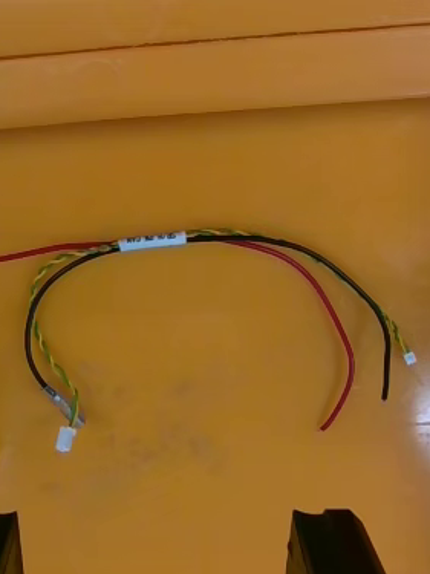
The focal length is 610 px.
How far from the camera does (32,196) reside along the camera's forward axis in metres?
0.20

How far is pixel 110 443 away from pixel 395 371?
116 mm

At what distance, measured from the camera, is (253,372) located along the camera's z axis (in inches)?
9.40

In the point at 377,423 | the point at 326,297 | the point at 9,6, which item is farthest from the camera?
the point at 377,423

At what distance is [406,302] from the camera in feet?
0.76

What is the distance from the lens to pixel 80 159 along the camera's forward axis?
0.20 metres

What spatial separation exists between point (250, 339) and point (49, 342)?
0.08m

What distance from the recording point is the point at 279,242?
0.708 ft

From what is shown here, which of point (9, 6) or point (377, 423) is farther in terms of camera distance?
point (377, 423)

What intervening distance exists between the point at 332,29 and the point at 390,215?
100 mm

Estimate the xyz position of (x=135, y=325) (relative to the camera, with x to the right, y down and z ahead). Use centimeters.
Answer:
(-3.0, 1.4, 22.6)

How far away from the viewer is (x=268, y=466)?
259mm

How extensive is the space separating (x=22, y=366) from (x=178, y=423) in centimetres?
6.6

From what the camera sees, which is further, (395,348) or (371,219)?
(395,348)

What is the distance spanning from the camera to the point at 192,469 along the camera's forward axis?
0.26 metres

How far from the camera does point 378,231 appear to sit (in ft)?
0.71

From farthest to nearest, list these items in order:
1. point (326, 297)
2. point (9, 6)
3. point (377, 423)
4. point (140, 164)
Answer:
point (377, 423)
point (326, 297)
point (140, 164)
point (9, 6)

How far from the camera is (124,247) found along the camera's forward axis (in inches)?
8.29

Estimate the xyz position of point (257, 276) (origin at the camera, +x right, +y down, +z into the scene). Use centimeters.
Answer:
(1.5, -0.4, 22.1)

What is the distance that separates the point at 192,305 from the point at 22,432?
89 mm

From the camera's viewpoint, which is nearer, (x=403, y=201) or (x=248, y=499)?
(x=403, y=201)

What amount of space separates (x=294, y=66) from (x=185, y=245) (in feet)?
0.31

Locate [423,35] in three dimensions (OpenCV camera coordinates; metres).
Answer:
(0.044, -0.053, 0.127)
